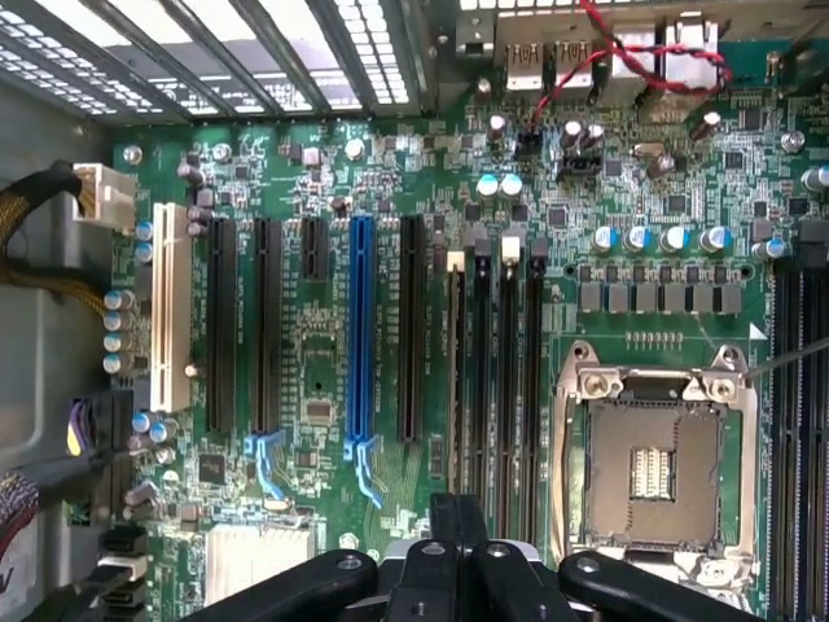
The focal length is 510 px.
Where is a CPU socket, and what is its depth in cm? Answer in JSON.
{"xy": [654, 473], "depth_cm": 20.0}
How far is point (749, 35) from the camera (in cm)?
18.2
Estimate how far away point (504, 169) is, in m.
0.208
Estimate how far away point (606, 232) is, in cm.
19.5
